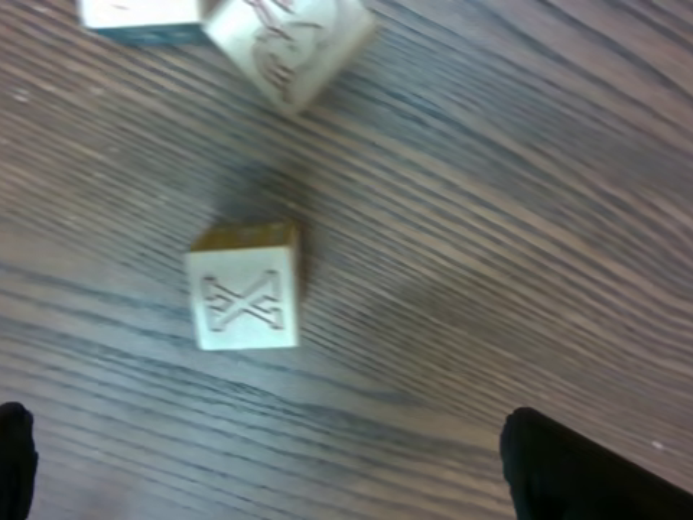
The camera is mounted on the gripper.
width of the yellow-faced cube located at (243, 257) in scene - 3.0 cm
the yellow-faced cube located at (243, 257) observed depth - 13.0 cm
